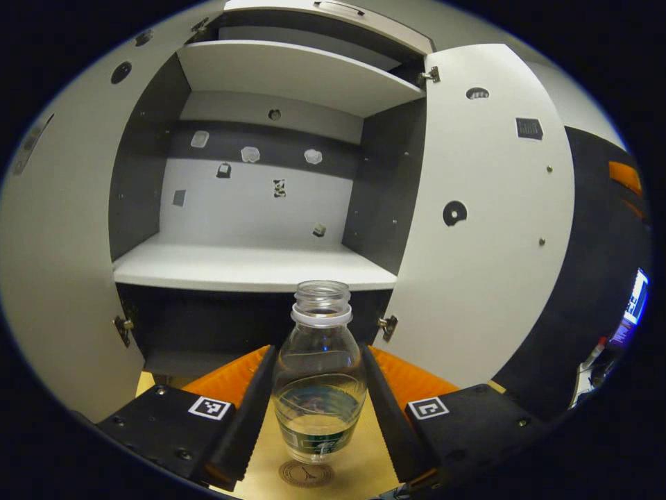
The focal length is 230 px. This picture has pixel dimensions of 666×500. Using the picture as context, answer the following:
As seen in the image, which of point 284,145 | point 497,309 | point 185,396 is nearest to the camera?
point 185,396

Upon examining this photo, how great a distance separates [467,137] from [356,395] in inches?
14.24

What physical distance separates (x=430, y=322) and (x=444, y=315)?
0.028 meters

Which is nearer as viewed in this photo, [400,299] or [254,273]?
[254,273]

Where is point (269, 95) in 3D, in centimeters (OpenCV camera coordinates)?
(-14.8, -43.4, 40.4)

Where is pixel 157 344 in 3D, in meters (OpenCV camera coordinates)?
(-0.315, 0.195, 0.273)

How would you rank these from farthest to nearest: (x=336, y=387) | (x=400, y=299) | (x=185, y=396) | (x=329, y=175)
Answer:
1. (x=329, y=175)
2. (x=400, y=299)
3. (x=336, y=387)
4. (x=185, y=396)

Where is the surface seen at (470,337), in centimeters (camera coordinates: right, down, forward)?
(17.6, 12.5, 22.2)

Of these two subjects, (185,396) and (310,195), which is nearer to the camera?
(185,396)

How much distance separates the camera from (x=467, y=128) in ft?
0.766

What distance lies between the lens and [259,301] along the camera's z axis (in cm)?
51.7

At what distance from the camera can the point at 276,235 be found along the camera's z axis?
52.9cm

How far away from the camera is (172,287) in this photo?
0.723 ft

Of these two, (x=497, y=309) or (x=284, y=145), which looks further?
(x=284, y=145)

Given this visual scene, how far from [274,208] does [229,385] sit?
1.555ft

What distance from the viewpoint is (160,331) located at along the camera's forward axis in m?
0.306

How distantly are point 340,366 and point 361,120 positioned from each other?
64.1 cm

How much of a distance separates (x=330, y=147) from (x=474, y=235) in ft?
1.419

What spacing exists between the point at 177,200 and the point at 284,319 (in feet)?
1.316

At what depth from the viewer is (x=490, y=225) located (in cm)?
22.0

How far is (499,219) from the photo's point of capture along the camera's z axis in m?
0.207

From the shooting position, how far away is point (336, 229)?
23.22 inches

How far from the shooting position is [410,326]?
1.040 ft
